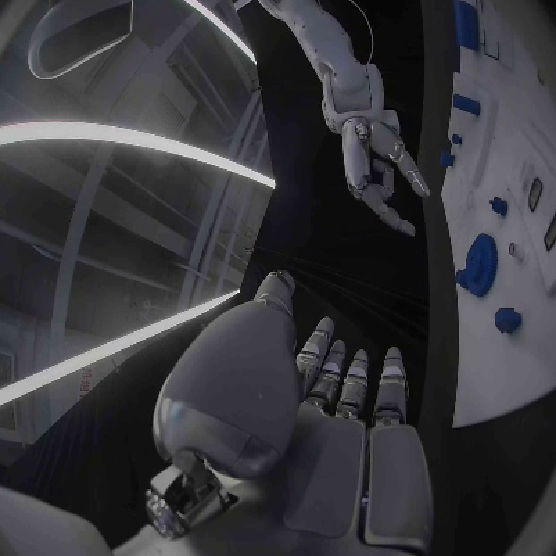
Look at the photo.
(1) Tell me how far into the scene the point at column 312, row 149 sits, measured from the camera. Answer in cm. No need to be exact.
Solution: 123 centimetres
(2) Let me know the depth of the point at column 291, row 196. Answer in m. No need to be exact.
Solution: 1.51 metres
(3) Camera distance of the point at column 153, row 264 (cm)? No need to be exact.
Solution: 187 centimetres
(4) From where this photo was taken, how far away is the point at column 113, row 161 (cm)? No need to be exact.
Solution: 133 centimetres
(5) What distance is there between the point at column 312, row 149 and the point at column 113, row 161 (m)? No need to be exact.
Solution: 1.95 metres
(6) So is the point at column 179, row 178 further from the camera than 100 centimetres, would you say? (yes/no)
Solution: yes
